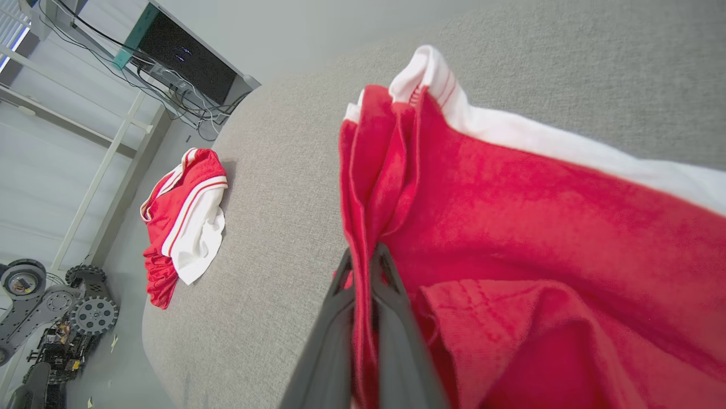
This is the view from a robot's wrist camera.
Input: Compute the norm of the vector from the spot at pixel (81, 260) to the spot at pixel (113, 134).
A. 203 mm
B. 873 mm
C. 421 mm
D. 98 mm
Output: B.
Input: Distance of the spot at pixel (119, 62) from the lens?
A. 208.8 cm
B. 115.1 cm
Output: B.
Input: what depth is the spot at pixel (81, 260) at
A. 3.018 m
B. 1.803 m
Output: B.
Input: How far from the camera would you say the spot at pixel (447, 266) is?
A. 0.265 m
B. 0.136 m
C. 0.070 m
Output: B.
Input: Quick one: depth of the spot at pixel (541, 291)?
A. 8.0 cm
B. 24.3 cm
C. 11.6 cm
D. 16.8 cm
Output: C.
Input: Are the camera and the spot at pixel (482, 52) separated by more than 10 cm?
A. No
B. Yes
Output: B.
